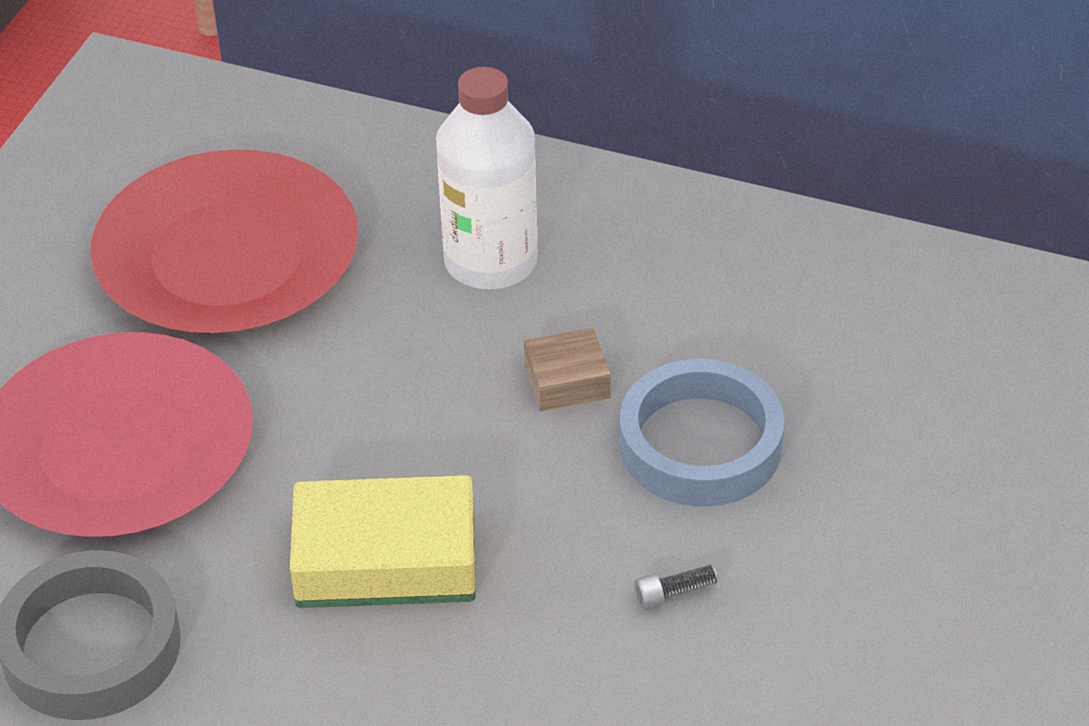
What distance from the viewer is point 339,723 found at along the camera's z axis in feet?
4.27

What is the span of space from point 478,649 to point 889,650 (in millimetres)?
229

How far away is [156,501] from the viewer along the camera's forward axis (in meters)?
1.40

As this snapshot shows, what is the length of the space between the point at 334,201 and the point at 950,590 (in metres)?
0.49

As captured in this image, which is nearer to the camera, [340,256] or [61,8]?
[340,256]

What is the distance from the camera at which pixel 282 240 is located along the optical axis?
1561 mm

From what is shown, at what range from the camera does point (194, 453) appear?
1.43 m

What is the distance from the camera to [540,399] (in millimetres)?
1450

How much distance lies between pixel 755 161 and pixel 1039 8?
10.91 inches

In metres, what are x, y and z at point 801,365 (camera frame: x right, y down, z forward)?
(0.159, 0.002, 1.480)

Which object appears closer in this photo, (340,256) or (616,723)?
(616,723)

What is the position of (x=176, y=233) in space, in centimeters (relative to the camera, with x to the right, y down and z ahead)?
(-24.2, -8.5, 156.7)

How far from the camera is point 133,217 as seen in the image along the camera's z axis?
1.57 metres

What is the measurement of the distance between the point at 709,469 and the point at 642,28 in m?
0.51

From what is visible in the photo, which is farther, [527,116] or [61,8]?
[61,8]

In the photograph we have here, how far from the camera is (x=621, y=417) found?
142.0 cm

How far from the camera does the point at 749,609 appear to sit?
1349 millimetres
